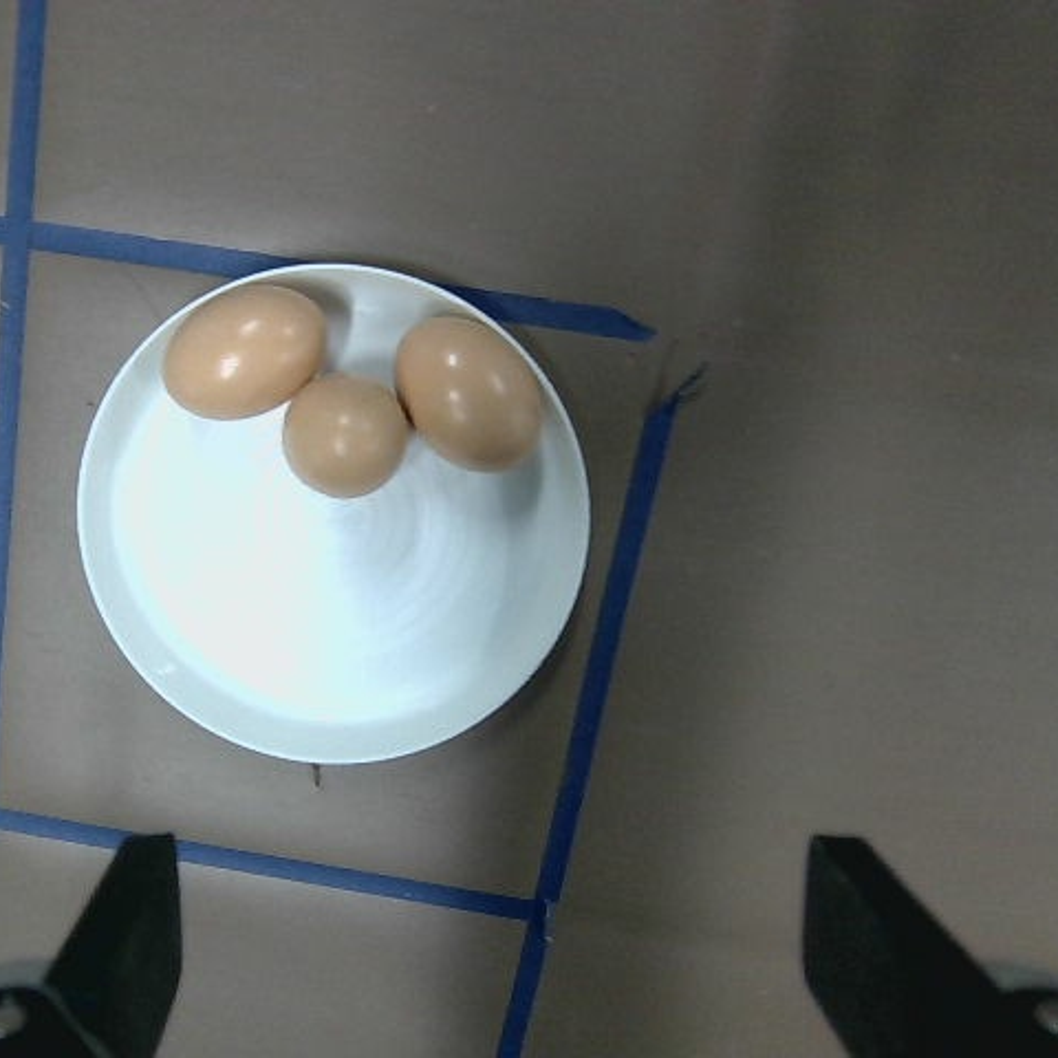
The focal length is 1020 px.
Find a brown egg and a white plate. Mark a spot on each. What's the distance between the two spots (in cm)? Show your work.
Brown egg: at (250, 347), depth ≈ 33.0 cm
White plate: at (322, 629), depth ≈ 38.4 cm
Offset in the image plane ≈ 9.9 cm
Depth offset = 38.4 - 33.0 = 5.4 cm
Total distance = sqrt(offset in the image plane^2 + depth offset^2) = sqrt(9.9^2 + 5.4^2) = 11.3 cm
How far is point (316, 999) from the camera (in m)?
0.432
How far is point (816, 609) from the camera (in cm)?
37.4
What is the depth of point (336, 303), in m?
0.349
